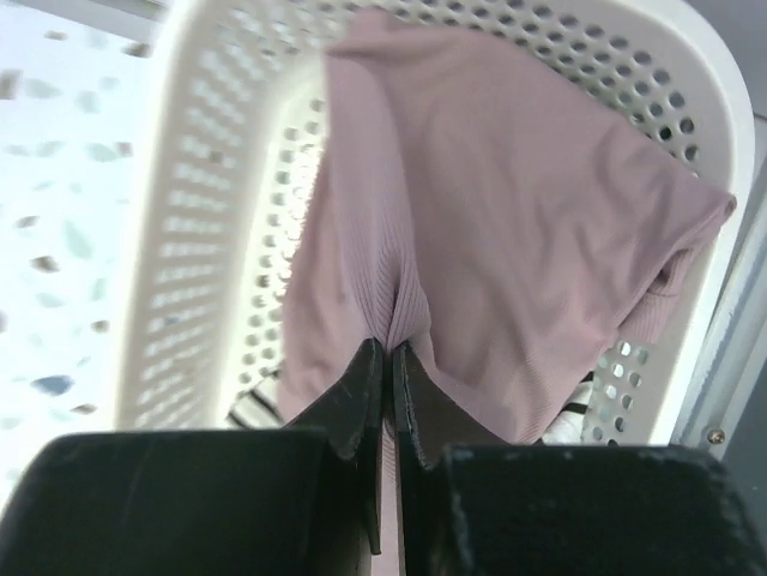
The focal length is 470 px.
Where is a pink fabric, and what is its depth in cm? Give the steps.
Position in the image: (496, 225)
Opposite edges: (308, 210), (684, 274)
Size in the image = √((684 − 308)² + (274 − 210)²) = 381 px
True size ≈ 17.8 cm
Distance from the camera = focal length × true size ÷ size in the image = 470 × 17.8 ÷ 381 = 22.0 cm
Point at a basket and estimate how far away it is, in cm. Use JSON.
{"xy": [230, 153], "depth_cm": 23.2}
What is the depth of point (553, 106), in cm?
21.4
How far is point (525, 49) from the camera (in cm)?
21.7
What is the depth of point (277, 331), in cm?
27.5
